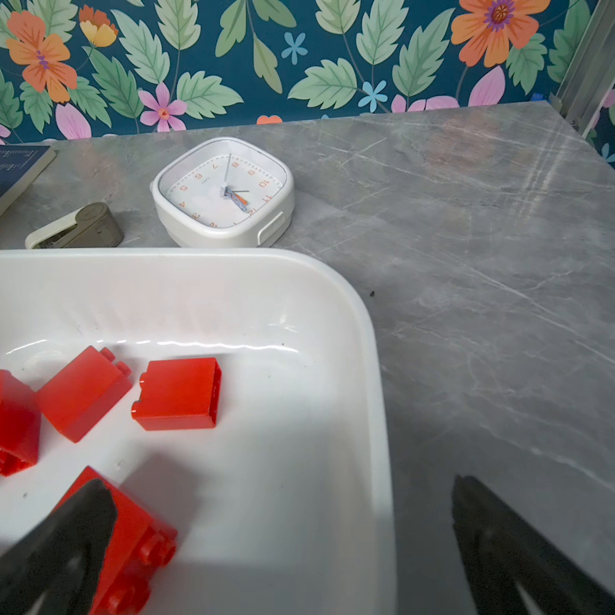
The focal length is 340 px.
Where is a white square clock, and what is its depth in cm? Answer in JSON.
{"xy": [224, 190], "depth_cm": 25.4}
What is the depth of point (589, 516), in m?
0.145
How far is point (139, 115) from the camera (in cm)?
42.5
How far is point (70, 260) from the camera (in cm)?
18.8
